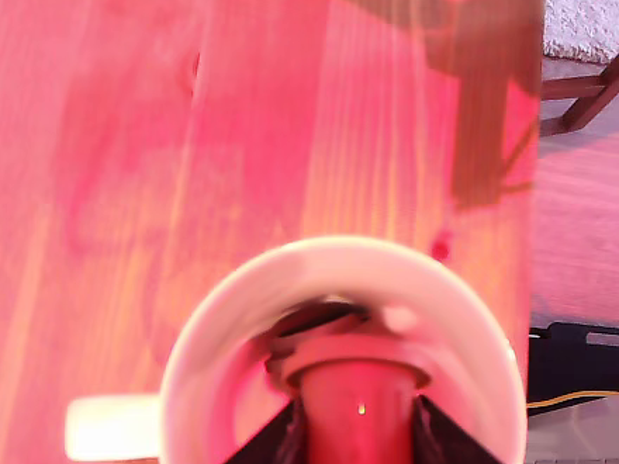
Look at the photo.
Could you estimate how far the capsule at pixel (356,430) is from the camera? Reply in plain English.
I'd say 10.4cm.
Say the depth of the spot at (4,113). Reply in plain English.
I'd estimate 24.1cm.
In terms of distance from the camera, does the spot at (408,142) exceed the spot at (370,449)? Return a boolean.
true
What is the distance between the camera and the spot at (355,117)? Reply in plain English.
That's 24.4cm.
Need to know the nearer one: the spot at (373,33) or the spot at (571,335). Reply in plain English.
Looks like the spot at (373,33).
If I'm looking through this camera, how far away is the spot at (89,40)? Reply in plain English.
Approximately 25.0cm.
